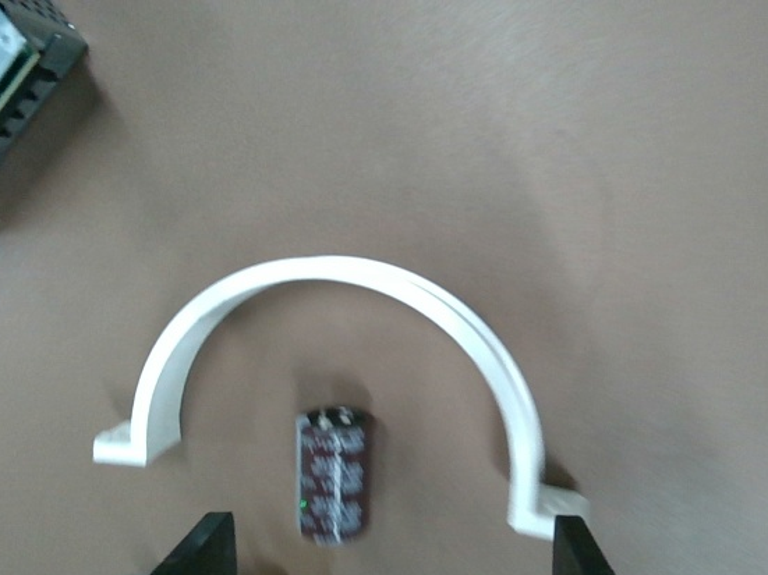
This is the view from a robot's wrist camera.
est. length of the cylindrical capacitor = 52 millimetres
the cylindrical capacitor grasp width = 26 millimetres
